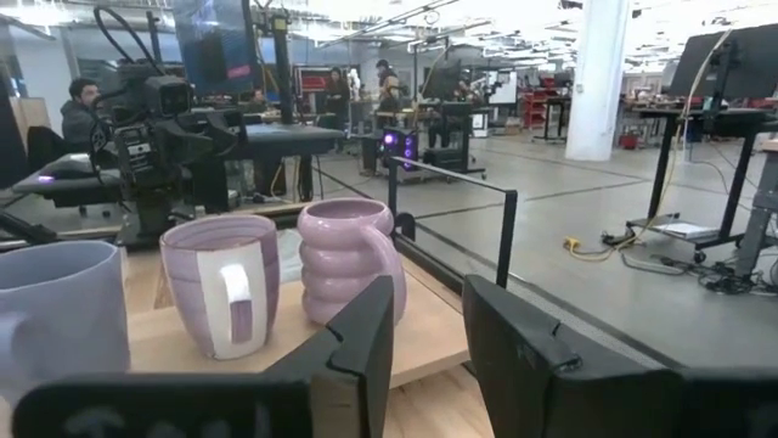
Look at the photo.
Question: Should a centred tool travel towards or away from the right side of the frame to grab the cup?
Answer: away from

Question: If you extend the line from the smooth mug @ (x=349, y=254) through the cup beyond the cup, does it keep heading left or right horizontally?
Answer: left

